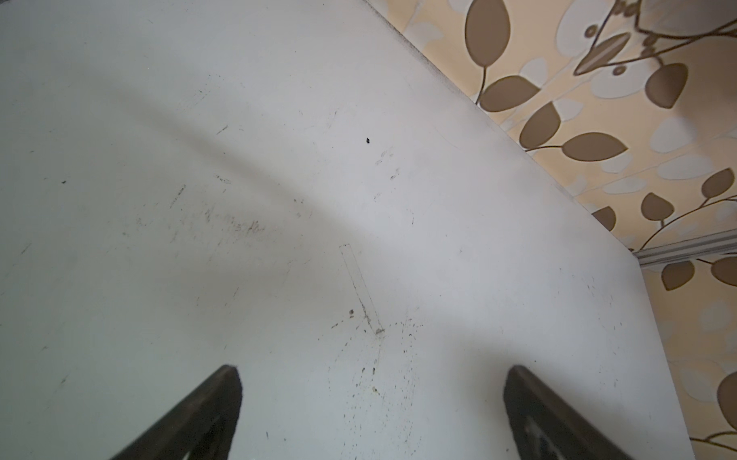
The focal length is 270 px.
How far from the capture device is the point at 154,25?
23.7 centimetres

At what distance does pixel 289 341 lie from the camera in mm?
212

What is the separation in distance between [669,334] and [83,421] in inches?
41.60

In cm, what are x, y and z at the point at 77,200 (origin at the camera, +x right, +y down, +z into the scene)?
(-18.4, -1.7, 17.5)

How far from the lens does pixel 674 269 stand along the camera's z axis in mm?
708

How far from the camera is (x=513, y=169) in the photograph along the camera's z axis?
0.508m

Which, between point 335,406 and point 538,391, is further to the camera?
point 335,406

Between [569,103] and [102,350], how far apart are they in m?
0.700

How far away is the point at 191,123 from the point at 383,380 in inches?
10.30

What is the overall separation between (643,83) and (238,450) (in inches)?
28.16

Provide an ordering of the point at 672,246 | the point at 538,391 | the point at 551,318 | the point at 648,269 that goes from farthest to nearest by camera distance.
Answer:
1. the point at 648,269
2. the point at 672,246
3. the point at 551,318
4. the point at 538,391

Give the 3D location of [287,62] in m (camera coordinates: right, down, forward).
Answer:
(-0.090, -0.175, 0.303)

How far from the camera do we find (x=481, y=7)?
42.5cm

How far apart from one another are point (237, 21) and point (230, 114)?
0.115m

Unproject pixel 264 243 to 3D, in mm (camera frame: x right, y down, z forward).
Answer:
(-86, 10, 226)

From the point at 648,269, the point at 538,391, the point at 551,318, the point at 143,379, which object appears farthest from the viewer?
the point at 648,269

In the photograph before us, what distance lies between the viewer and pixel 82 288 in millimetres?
163

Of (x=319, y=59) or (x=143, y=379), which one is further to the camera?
(x=319, y=59)

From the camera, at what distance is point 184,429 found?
69 mm

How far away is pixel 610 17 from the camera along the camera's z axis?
39.4cm

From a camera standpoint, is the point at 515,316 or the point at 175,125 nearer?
the point at 175,125

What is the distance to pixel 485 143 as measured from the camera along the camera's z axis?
1.595 feet

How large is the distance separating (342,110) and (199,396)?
30.3cm
